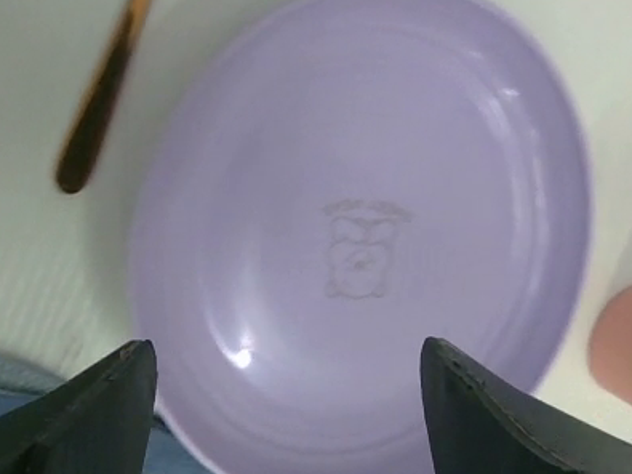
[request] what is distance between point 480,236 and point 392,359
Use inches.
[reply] roughly 2.6 in
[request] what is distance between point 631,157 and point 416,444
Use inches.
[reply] roughly 6.9 in
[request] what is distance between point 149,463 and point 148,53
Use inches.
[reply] roughly 5.7 in
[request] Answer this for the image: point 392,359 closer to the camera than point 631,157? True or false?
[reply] true
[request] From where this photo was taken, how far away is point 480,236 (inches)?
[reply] roughly 11.0 in
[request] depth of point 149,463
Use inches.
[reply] roughly 8.8 in
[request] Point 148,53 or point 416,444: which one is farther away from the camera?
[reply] point 416,444
